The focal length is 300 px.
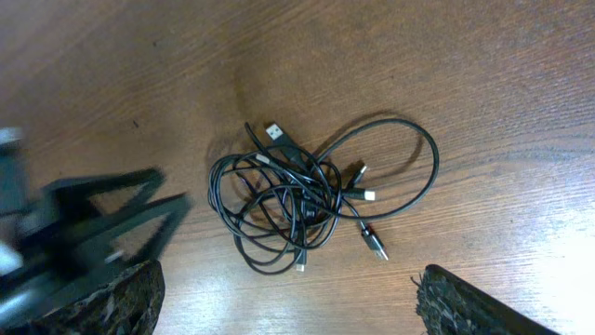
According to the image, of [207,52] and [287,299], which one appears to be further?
[287,299]

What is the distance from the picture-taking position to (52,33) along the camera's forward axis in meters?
0.374

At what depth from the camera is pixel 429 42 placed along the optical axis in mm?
226

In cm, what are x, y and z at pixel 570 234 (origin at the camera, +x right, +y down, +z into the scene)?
(20.3, 5.0, 22.1)

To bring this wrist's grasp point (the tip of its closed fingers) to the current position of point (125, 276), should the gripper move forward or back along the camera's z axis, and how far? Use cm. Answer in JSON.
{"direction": "back", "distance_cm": 1.8}

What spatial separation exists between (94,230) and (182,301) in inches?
9.66

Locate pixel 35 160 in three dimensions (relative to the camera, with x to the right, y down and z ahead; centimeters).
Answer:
(-38.8, -0.9, 44.7)

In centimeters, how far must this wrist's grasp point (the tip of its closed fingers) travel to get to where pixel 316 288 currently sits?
23.9

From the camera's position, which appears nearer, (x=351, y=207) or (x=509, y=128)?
(x=509, y=128)

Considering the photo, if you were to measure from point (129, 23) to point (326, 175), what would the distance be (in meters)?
0.271

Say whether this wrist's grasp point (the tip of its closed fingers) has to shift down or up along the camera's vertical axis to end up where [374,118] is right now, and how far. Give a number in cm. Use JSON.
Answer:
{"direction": "up", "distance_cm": 7.5}

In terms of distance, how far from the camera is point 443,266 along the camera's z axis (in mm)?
260

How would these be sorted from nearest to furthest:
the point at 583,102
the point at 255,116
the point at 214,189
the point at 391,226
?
1. the point at 583,102
2. the point at 391,226
3. the point at 255,116
4. the point at 214,189

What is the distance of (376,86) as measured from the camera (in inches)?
9.74

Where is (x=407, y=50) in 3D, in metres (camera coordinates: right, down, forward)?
(0.088, -0.090, 0.233)

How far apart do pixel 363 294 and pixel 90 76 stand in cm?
40.2

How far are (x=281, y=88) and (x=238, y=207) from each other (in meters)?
0.135

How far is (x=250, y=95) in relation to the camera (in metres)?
0.291

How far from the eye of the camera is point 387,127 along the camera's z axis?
251mm

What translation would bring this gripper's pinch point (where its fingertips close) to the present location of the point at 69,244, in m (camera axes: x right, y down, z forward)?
(-0.136, 0.012, 0.086)

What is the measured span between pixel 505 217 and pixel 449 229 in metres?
0.041

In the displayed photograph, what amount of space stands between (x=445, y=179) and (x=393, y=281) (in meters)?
0.108

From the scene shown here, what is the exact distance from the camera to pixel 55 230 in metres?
0.192

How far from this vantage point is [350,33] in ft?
0.805

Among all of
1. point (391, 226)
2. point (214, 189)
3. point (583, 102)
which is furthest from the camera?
point (214, 189)

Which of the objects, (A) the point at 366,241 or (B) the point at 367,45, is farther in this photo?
(A) the point at 366,241

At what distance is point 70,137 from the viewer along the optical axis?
15.99 inches
